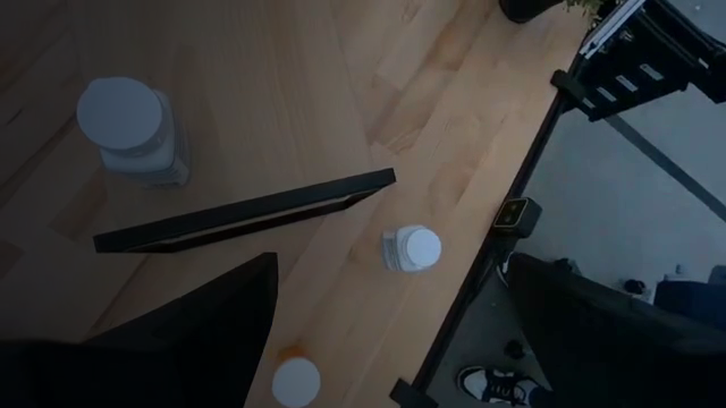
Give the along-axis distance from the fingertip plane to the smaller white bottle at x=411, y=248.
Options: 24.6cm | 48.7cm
24.6cm
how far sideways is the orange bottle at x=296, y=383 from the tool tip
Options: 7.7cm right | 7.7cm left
7.7cm left
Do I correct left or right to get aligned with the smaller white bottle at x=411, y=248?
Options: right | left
right
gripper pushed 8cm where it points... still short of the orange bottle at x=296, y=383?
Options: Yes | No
Yes
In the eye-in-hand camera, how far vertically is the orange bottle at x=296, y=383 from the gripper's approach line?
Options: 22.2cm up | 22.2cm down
22.2cm down
